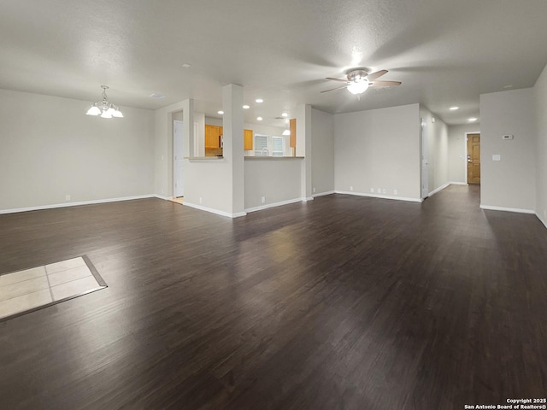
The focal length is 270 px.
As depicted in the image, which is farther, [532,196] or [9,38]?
[532,196]

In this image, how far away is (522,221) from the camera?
4.89 metres

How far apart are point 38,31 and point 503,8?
5016 mm

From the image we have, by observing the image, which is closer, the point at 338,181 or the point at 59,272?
the point at 59,272

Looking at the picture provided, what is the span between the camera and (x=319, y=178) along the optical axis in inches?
320

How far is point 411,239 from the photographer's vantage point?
3.92 m

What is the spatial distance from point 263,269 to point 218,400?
1.63 metres

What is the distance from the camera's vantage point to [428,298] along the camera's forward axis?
2277mm

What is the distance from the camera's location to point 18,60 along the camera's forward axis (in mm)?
4004

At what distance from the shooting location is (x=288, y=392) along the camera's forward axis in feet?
4.42

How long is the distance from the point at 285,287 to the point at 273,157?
437 centimetres

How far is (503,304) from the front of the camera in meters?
2.16

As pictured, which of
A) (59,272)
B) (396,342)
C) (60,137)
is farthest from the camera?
(60,137)

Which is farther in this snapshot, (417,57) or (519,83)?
(519,83)

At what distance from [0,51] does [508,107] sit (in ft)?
29.3

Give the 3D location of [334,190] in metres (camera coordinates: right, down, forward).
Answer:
(2.02, -0.47, 8.88)

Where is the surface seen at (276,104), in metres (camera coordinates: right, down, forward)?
(0.08, -2.65, 7.09)

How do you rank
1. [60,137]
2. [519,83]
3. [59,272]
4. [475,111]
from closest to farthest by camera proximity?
[59,272]
[519,83]
[60,137]
[475,111]

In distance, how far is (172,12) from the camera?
274 cm

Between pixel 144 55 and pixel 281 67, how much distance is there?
202 cm

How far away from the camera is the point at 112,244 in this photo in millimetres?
3799

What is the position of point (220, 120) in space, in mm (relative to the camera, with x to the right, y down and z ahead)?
(-1848, -2943, 9305)

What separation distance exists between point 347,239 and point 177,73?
391 centimetres
